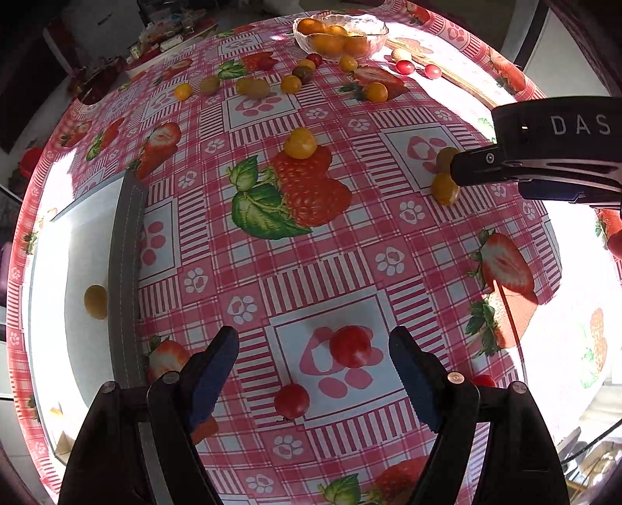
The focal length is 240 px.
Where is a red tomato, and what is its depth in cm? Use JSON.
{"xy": [350, 345], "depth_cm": 11.9}
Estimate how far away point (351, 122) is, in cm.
18.0
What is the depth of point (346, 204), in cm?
15.7
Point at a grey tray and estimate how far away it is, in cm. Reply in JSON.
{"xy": [122, 272], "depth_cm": 13.2}
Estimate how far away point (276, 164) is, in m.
0.17
